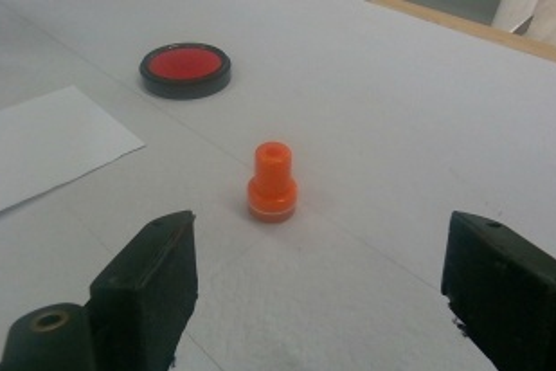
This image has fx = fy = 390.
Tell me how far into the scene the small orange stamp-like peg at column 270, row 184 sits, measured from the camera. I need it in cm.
19.1
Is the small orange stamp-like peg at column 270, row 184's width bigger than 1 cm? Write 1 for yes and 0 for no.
1
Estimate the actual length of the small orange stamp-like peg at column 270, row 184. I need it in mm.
40
